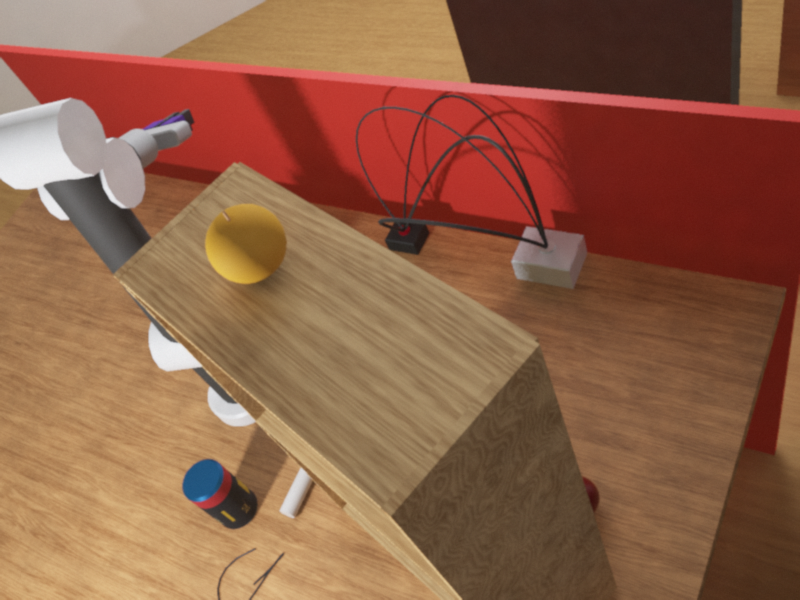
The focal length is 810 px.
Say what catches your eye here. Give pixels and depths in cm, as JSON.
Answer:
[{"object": "can", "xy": [219, 494], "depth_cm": 116.2}]

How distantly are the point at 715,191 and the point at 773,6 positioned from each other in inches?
67.74

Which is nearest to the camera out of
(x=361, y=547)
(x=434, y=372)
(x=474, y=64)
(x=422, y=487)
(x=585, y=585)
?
(x=422, y=487)

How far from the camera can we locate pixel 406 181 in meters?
1.391

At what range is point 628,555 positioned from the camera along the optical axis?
3.446 ft

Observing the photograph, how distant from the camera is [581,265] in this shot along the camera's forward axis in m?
1.323

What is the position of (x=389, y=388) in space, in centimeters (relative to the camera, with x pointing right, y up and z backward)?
(-0.8, -6.4, -59.1)

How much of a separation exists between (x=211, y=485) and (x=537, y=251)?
2.023 feet

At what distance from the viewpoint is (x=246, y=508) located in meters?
1.223

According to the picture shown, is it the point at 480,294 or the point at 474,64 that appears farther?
the point at 474,64

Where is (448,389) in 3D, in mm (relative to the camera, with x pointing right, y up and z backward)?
(34, -63, -576)

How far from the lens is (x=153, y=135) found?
3.847ft

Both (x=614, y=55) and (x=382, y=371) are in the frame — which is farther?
(x=614, y=55)

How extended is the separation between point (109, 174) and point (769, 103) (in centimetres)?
197.9

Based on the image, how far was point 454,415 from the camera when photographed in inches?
22.13

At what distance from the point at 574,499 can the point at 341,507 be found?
509mm

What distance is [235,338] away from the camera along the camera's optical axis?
66.4 cm

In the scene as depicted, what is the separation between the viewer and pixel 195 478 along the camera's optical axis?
3.849 ft
